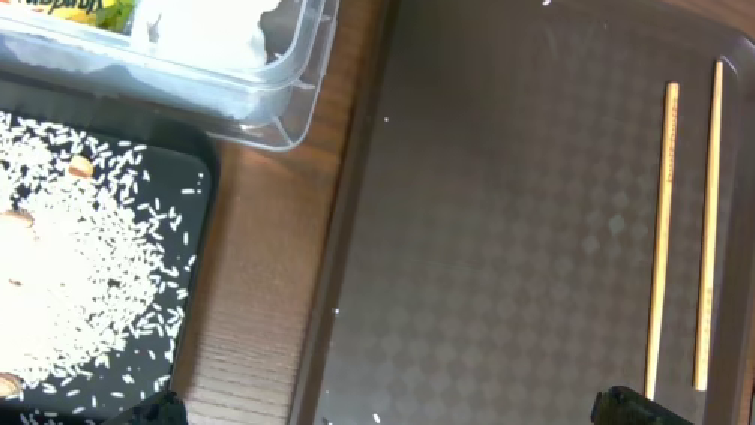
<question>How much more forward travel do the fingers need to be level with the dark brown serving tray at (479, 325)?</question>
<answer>0.190 m ahead.</answer>
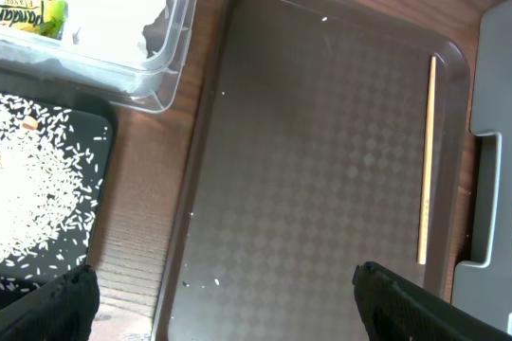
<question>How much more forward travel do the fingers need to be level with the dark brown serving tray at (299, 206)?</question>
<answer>0.201 m ahead.</answer>
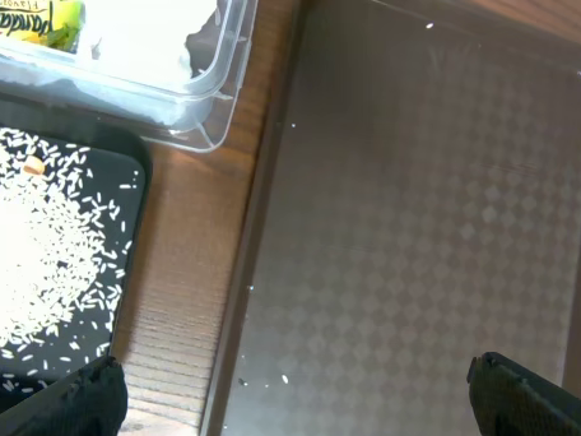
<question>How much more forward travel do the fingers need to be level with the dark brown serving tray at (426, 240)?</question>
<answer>0.220 m ahead.</answer>
